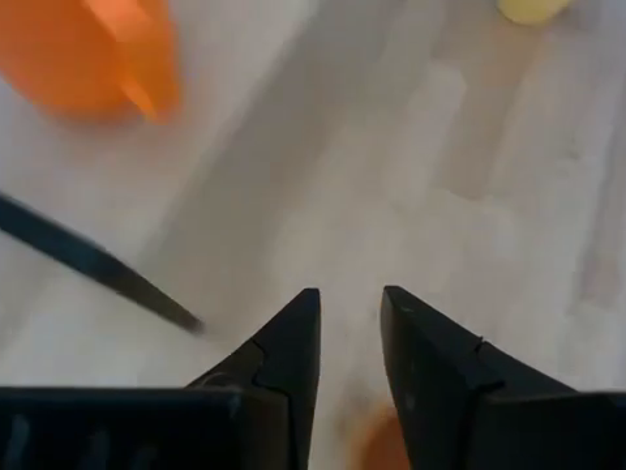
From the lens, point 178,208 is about 35.6 centimeters away.
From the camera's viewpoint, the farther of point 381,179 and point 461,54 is point 461,54.
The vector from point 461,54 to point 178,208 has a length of 32.3 centimeters.
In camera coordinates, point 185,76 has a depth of 40.5 centimeters.
